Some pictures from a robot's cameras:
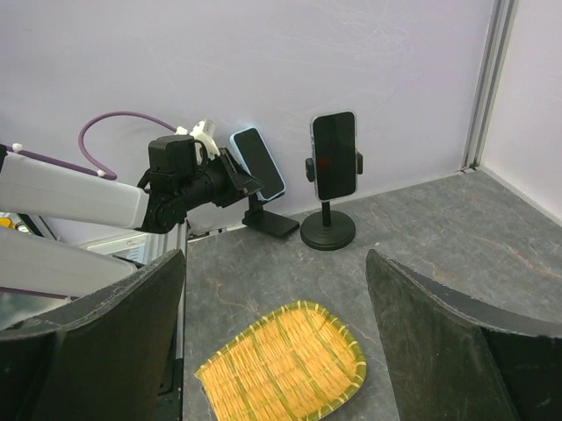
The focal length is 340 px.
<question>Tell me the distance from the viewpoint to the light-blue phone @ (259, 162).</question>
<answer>27.8 inches</answer>
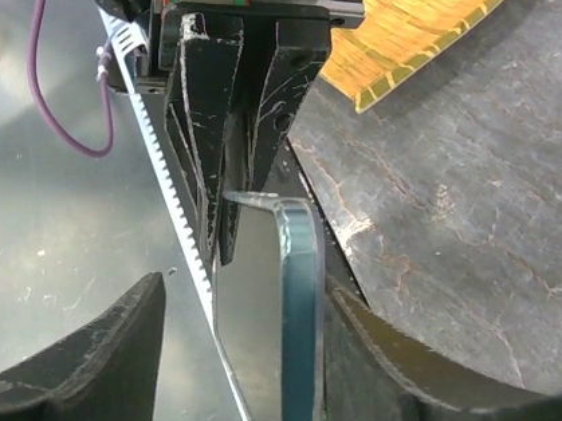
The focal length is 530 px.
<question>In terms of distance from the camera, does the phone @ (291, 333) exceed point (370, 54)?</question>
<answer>no</answer>
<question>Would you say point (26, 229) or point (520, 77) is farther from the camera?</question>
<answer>point (26, 229)</answer>
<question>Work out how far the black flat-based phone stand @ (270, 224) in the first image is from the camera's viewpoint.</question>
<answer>28.7 inches</answer>
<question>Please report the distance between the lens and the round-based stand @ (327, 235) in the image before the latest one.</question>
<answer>26.7 inches</answer>
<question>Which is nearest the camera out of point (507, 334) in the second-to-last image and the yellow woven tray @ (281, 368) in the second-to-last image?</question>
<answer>point (507, 334) in the second-to-last image</answer>
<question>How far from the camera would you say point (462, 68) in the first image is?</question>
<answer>28.9 inches</answer>
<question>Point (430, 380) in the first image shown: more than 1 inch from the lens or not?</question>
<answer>yes</answer>
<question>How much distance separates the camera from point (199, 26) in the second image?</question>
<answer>7.0 inches</answer>
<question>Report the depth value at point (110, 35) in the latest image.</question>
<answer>22.8 inches</answer>
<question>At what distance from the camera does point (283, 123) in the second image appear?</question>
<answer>8.8 inches</answer>
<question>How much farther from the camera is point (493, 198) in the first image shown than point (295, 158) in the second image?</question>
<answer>10.1 inches</answer>
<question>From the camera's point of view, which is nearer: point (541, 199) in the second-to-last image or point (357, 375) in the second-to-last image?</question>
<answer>point (357, 375) in the second-to-last image</answer>
